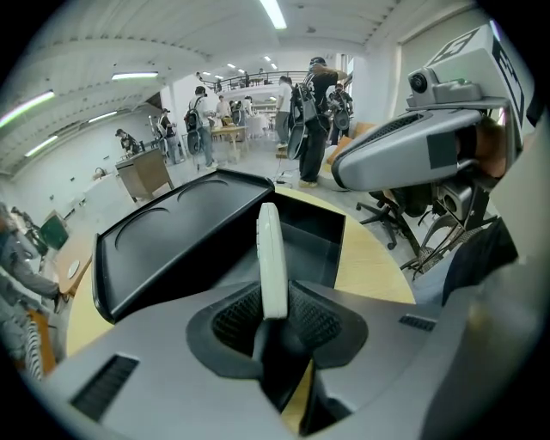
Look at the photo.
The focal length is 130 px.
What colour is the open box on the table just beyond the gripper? Black
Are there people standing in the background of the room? Yes, several people
How far apart, point to point, are the surface at column 305, row 146 and the slim white remote control at column 271, row 257? A rough figure will do. Use a full sentence. Taking depth into account, the surface at column 305, row 146 and the slim white remote control at column 271, row 257 are 173 cm apart.
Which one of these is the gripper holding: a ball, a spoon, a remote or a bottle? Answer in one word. Remote
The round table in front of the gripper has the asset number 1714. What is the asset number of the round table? 1714
